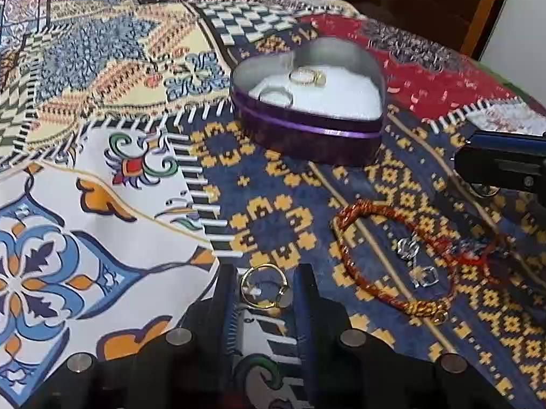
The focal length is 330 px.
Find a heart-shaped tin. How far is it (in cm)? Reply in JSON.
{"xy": [310, 115], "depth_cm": 16.8}
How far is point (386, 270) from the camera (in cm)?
14.6
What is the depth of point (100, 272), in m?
0.13
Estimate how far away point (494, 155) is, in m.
0.12
